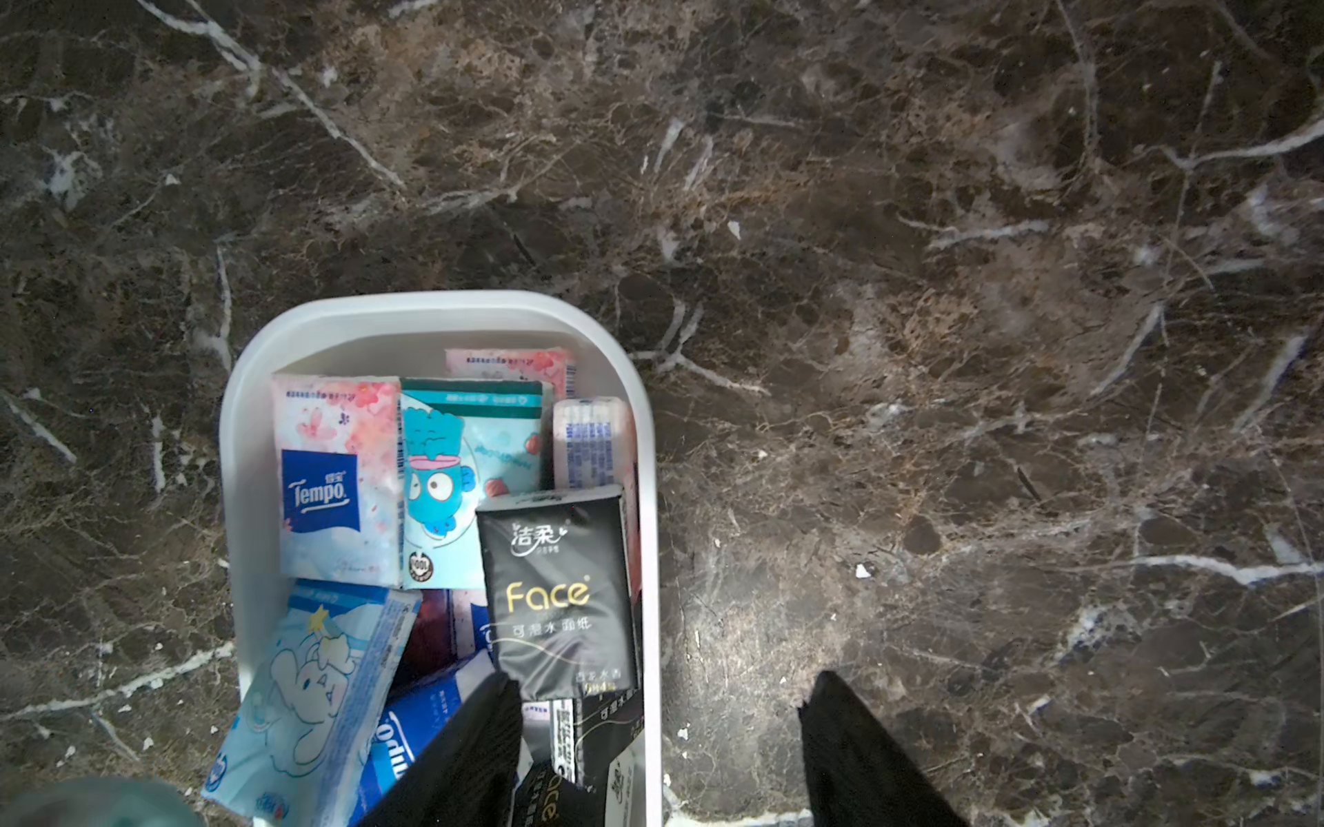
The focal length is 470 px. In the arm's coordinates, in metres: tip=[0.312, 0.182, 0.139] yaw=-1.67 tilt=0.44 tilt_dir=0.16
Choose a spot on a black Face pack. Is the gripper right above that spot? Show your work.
Black Face pack: pixel (554, 535)
Where the gripper would land: (690, 523)
Gap right in the image ≈ -0.040 m
Gap up in the image ≈ 0.014 m, ignoring height (the point only appears below the landing spot because of the viewpoint)
Image right, in the arm's axes = (cos(yaw), sin(yaw)) = (cos(-1.67), sin(-1.67)) = (-0.099, -0.995)
Image up, in the arm's axes = (-sin(yaw), cos(yaw)) = (0.995, -0.099)
Move = gap right * image right + gap up * image up = -0.040 * (-0.099, -0.995) + 0.014 * (0.995, -0.099) = (0.018, 0.038) m
New position = tip + move = (0.312, 0.182) + (0.018, 0.038) = (0.330, 0.220) m
Length of the move = sqrt(0.018^2 + 0.038^2) = 0.042 m
Lined up (within 0.02 m)? 0.042 >= 0.02, so no
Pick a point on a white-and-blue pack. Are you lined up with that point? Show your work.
White-and-blue pack: pixel (287, 768)
Where the gripper would land: (690, 523)
Gap right in the image ≈ -0.132 m
Gap up in the image ≈ -0.061 m
Image right, in the arm's axes = (cos(yaw), sin(yaw)) = (cos(-1.67), sin(-1.67)) = (-0.099, -0.995)
Image up, in the arm's axes = (-sin(yaw), cos(yaw)) = (0.995, -0.099)
Move = gap right * image right + gap up * image up = -0.132 * (-0.099, -0.995) + (-0.061) * (0.995, -0.099) = (-0.048, 0.137) m
New position = tip + move = (0.312, 0.182) + (-0.048, 0.137) = (0.264, 0.319) m
Length of the move = sqrt((-0.048)^2 + 0.137^2) = 0.145 m
Lined up (within 0.02 m)? 0.145 >= 0.02, so no
